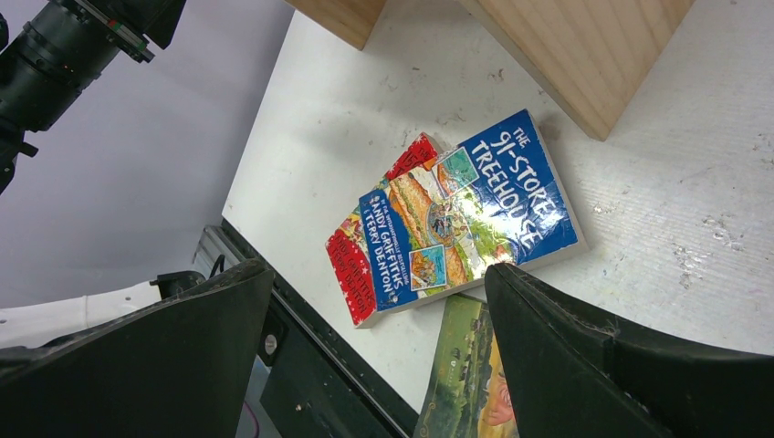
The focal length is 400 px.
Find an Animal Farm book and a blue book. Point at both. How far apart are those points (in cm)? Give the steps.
Animal Farm book: pixel (465, 408), depth ≈ 35.5 cm
Blue book: pixel (474, 213), depth ≈ 35.3 cm
Gap across the image ≈ 17.5 cm
Depth gap = 35.5 − 35.3 = 0.2 cm
Total distance = √(gap across the image² + depth gap²) = √(17.5² + 0.2²) = 17.5 cm
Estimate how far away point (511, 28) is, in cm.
20.7
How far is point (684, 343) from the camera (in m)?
0.072
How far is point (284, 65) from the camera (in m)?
0.752
